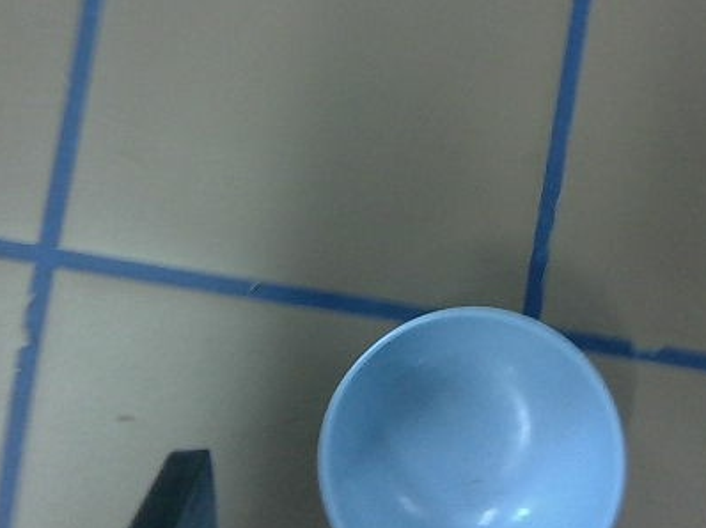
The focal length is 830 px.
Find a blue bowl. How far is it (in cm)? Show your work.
Pixel: (474, 459)
Edges: (320, 450), (623, 450)
Apparent span = 623 - 320 = 303 px
Actual span: about 13.6 cm
Distance from the camera = focal length * actual span / apparent span = 830 * 13.6 / 303 = 37.3 cm
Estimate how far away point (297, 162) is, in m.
0.415
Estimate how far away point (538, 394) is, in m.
0.407
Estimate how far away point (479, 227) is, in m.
0.426
